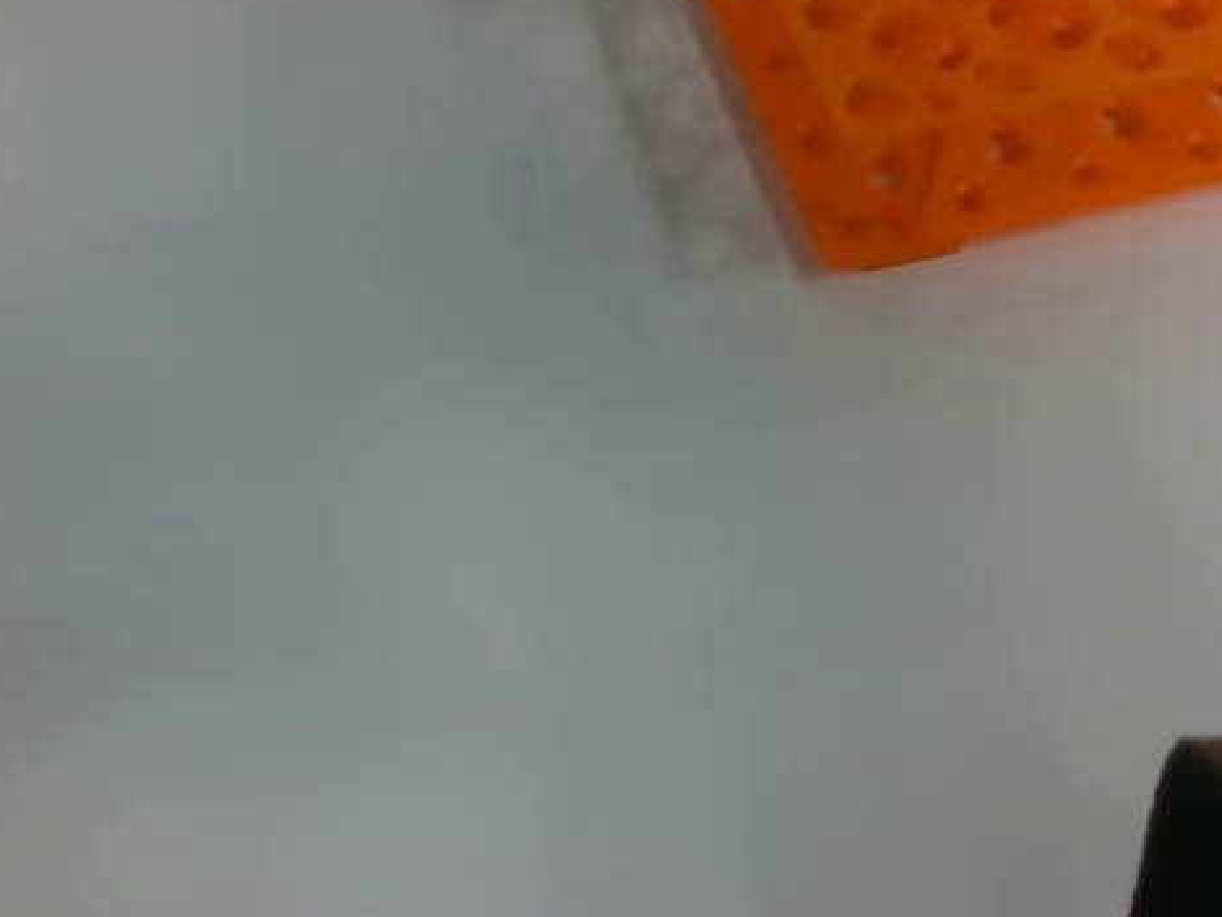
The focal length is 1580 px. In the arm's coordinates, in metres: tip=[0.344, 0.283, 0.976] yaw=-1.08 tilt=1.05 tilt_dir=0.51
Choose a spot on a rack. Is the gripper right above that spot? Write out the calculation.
Rack: at (1007, 48)
Going straight down, the gripper lands: below the picture
Offset right in the picture ~ 0.141 m
Offset up in the picture ~ 0.327 m
Picture right, in the arm's axes = (cos(yaw), sin(yaw)) = (cos(-1.08), sin(-1.08)) = (0.471, -0.882)
Picture up, in the arm's axes = (-sin(yaw), cos(yaw)) = (0.882, 0.471)
Move = offset right * picture right + offset up * picture up = 0.141 * (0.471, -0.882) + 0.327 * (0.882, 0.471) = (0.355, 0.030) m
New position = tip + move = (0.344, 0.283) + (0.355, 0.030) = (0.699, 0.313) m
Distance to move = sqrt(0.355**2 + 0.030**2) = 0.356 m
Lined up (within 0.02 m)? 0.356 >= 0.02, so no
